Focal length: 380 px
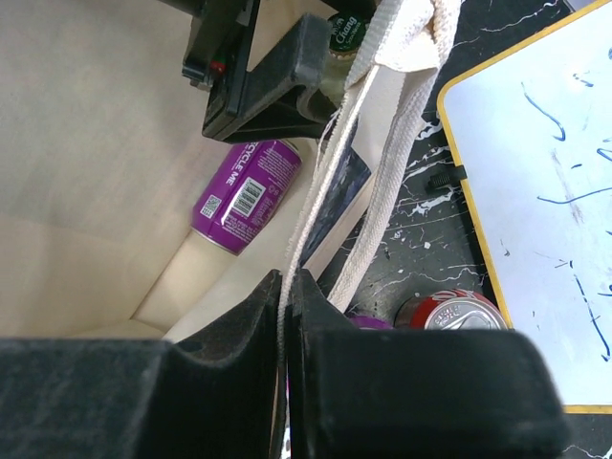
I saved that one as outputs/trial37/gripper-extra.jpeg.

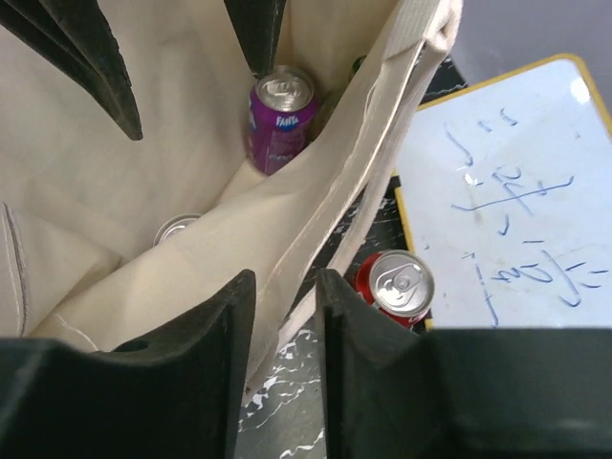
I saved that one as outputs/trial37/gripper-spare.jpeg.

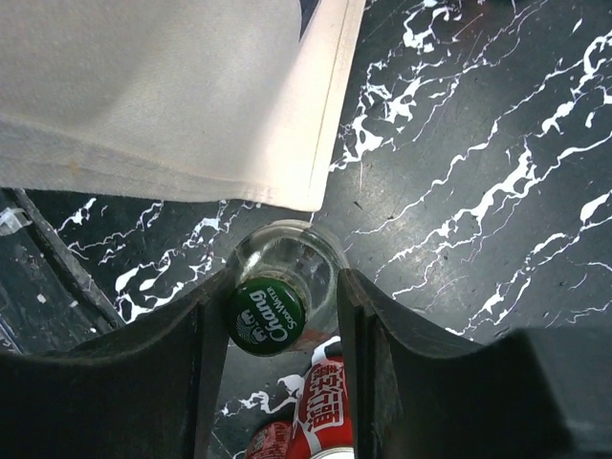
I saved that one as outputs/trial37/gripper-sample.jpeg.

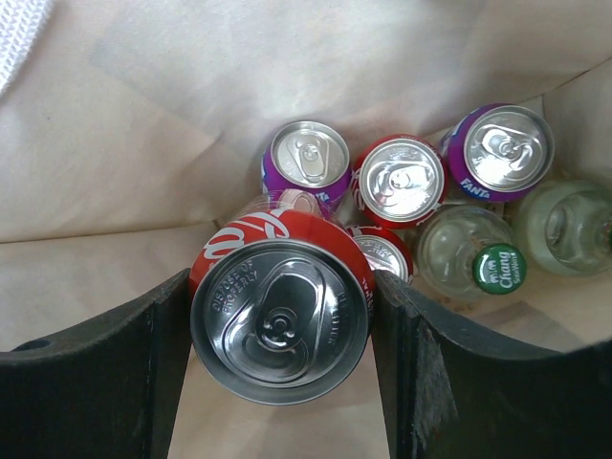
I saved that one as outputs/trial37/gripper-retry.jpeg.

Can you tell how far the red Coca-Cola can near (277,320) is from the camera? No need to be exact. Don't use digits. Eleven centimetres.
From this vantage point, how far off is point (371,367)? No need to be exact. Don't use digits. Twenty-five centimetres.
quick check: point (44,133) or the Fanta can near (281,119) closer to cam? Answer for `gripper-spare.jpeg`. Point (44,133).
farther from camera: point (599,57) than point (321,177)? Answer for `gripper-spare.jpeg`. Yes.
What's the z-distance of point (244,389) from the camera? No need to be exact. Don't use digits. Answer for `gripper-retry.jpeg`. Twelve centimetres.
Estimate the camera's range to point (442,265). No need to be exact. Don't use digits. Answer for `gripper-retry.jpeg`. Twenty-three centimetres.
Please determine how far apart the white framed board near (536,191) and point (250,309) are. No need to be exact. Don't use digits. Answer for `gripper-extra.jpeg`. Thirty centimetres.
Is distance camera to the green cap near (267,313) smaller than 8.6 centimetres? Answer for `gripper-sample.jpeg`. No.
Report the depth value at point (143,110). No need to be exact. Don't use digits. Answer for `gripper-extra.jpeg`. Twenty-seven centimetres.
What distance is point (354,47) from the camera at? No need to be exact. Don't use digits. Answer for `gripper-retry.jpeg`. Twenty-one centimetres.
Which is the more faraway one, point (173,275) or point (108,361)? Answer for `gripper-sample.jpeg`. Point (173,275).
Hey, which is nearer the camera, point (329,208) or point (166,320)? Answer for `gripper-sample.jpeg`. Point (166,320).
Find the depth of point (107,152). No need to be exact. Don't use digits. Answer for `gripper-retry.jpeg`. Nineteen centimetres.
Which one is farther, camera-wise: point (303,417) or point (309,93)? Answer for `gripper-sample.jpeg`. Point (309,93).
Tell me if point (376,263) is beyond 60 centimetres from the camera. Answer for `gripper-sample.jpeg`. No.
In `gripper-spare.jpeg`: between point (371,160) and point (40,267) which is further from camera Point (40,267).
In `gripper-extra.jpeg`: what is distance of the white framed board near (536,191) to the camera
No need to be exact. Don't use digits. Thirty-one centimetres.
